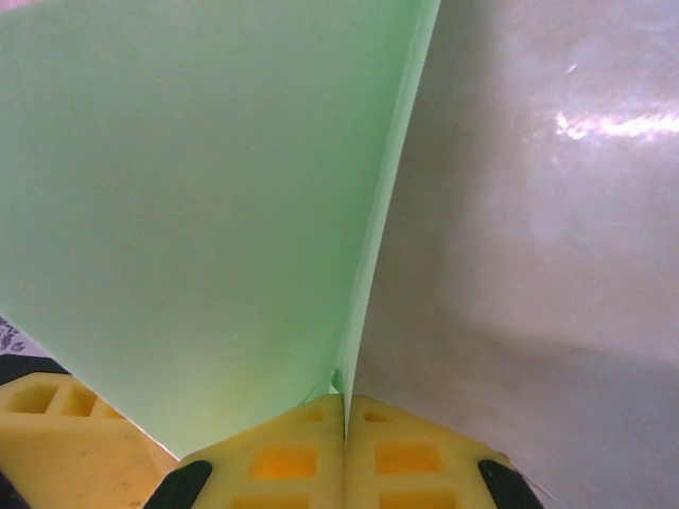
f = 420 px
Would you say the surface at column 535, row 397 sits under 5 cm away from the camera? Return a boolean.
Answer: False
In this picture, how far from the camera is the surface at column 58, row 322?
Answer: 8.7 cm
From the viewpoint of this shot, is the surface at column 233, row 294 under 5.2 cm away? Return a boolean.
Answer: False
